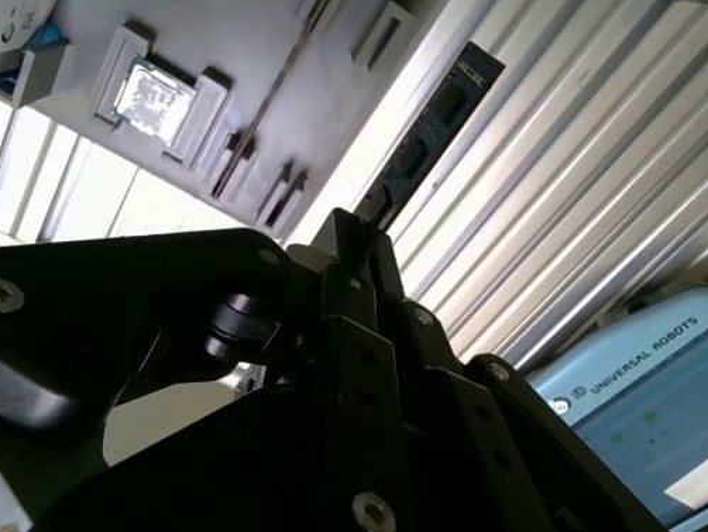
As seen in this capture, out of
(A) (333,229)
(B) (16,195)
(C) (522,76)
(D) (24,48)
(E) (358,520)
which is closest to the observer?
(E) (358,520)

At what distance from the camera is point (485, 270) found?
0.382 m

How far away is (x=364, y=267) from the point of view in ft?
0.438

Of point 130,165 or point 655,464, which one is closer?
point 130,165

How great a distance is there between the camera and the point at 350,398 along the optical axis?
0.079m

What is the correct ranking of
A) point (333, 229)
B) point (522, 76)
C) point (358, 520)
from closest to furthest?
point (358, 520) < point (333, 229) < point (522, 76)

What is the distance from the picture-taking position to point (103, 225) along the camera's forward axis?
1.180 feet

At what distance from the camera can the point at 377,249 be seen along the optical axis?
5.66 inches

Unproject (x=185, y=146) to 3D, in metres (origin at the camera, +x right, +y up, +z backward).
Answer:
(-0.097, 0.069, -0.318)

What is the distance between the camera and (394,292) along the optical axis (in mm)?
132

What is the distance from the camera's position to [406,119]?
0.331m

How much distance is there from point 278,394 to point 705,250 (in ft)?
1.252

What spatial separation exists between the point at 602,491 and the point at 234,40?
282 millimetres

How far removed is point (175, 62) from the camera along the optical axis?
0.304 meters

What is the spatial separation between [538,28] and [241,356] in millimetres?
278

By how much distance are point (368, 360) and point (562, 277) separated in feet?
1.070

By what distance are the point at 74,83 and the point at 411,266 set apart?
234 mm

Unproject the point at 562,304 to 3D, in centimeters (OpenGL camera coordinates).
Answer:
(14.5, -2.7, -39.5)

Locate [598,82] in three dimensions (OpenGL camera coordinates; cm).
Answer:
(13.9, 10.4, -32.2)

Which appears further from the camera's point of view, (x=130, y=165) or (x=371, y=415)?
(x=130, y=165)

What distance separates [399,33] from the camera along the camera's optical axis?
0.924ft

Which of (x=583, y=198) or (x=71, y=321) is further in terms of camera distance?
(x=583, y=198)

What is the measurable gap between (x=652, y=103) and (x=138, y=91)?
0.956 feet
